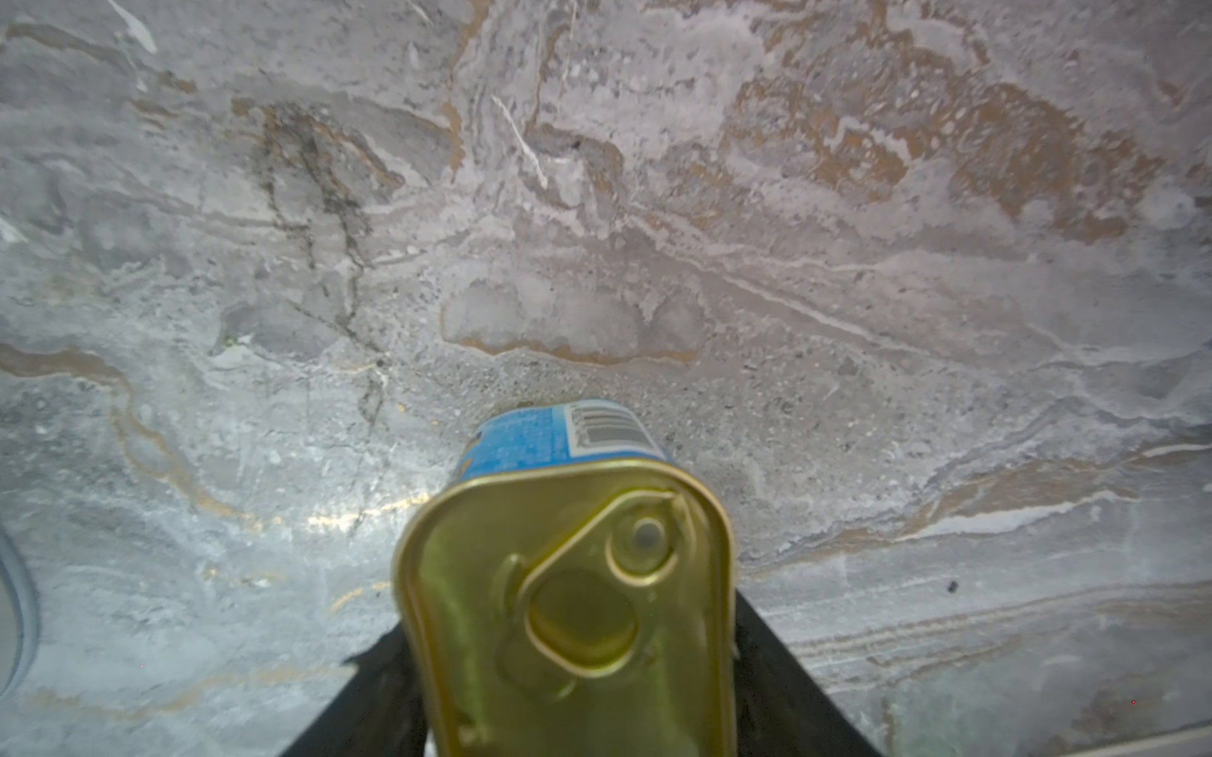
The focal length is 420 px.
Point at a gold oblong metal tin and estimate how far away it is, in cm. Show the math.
Position in the image: (557, 563)
Endpoints: (398, 607), (733, 606)
Apparent span = sqrt((733 - 398)^2 + (607 - 606)^2) = 335 px
Real span: about 5.4 cm
Depth = focal length * real span / apparent span = 420 * 5.4 / 335 = 6.8 cm
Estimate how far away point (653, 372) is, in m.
0.116
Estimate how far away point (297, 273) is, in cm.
10.6
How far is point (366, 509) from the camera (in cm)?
11.7
